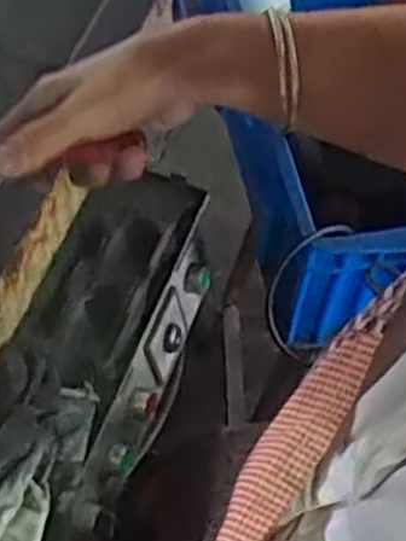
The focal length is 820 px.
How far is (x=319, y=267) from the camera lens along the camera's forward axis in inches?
27.33

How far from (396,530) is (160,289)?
0.441 metres

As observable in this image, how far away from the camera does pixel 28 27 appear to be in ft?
2.016

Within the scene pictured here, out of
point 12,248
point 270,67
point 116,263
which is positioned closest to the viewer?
point 270,67

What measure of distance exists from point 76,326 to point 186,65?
0.847ft

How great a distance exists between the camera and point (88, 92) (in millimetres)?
419

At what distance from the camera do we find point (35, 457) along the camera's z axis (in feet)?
1.792

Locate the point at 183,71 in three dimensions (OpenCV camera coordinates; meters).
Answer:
(-0.010, -0.095, 0.427)

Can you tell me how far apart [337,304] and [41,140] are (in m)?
0.398

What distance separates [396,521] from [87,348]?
425mm

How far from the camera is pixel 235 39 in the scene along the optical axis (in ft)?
1.419

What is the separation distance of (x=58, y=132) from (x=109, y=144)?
0.035 m

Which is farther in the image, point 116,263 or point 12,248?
point 116,263

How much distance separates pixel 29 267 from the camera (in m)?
0.593

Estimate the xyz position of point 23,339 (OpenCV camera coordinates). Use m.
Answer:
(-0.132, 0.052, 0.601)

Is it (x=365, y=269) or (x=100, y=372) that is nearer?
(x=100, y=372)

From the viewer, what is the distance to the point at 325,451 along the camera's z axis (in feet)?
0.889

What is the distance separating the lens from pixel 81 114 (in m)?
0.411

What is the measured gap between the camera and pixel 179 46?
421 millimetres

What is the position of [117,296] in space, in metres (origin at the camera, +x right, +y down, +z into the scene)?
(-0.066, 0.021, 0.635)

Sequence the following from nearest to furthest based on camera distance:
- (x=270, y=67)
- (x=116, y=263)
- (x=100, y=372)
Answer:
(x=270, y=67) → (x=100, y=372) → (x=116, y=263)

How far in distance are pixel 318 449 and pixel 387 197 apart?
1.687ft
